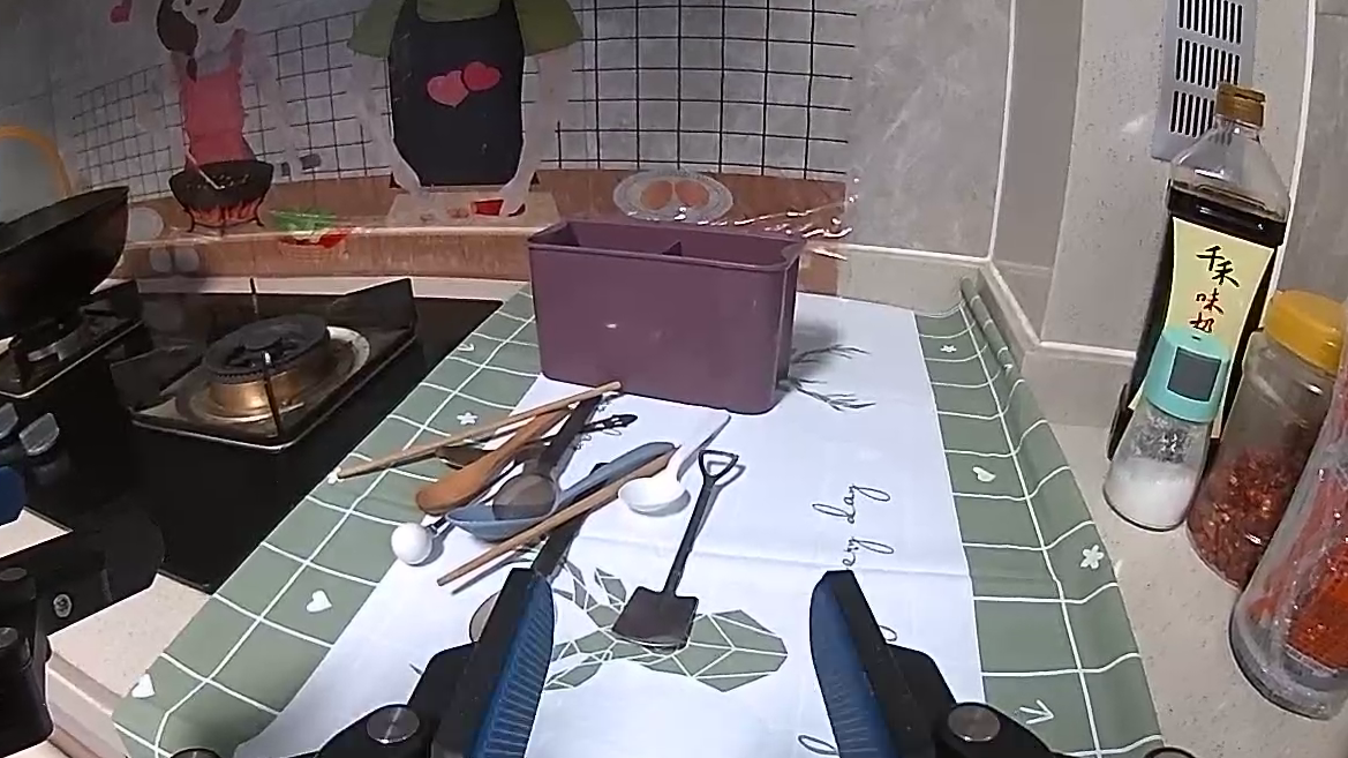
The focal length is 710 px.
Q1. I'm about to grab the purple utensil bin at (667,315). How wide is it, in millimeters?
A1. 185 mm.

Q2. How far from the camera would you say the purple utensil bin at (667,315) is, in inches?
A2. 18.6 in.

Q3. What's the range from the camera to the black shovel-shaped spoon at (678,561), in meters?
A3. 0.357 m.

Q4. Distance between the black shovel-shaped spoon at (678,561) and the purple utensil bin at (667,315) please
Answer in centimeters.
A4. 18.2 cm.

